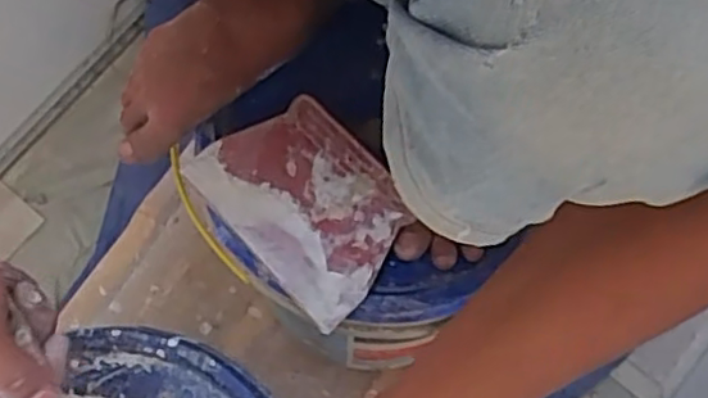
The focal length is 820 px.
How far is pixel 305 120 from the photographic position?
64.0 centimetres

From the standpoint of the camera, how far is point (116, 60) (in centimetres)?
206.6

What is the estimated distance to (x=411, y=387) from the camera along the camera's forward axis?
0.445m

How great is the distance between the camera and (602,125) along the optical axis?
9.47 inches

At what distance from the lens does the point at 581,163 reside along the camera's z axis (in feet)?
0.852

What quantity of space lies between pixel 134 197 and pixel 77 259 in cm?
21.0

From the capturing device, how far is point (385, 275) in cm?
61.8

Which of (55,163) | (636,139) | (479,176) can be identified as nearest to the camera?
(636,139)

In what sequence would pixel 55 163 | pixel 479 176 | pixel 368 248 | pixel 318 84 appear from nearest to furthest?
pixel 479 176
pixel 368 248
pixel 318 84
pixel 55 163

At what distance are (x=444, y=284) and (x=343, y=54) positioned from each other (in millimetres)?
214

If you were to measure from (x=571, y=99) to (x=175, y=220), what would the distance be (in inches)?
31.92

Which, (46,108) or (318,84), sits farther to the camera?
(46,108)

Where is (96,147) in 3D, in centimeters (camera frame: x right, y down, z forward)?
(-64.1, -13.0, 200.5)

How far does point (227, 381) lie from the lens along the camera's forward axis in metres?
0.585

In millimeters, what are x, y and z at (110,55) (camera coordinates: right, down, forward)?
(-625, -367, 2069)

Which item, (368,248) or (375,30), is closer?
(368,248)

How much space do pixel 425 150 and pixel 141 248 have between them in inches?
28.01

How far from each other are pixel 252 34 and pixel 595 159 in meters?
0.389

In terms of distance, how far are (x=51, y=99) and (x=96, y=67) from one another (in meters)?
0.151

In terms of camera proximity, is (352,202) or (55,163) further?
(55,163)

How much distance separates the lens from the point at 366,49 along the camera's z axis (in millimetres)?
695

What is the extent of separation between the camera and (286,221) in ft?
2.022

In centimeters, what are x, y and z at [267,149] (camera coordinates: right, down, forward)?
(-6.8, -3.8, 63.4)
